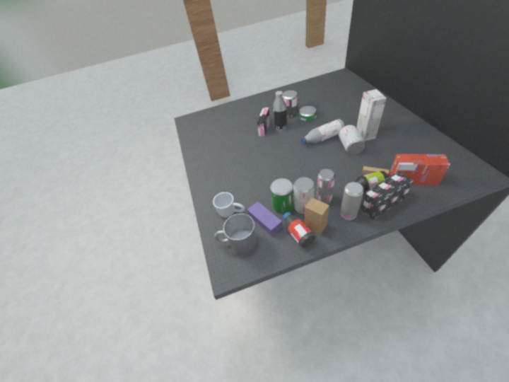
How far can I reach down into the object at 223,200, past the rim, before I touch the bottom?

2.4 in.

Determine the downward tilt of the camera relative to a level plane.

48 deg.

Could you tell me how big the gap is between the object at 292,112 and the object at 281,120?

2.3 in.

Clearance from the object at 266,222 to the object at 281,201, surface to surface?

1.1 in.

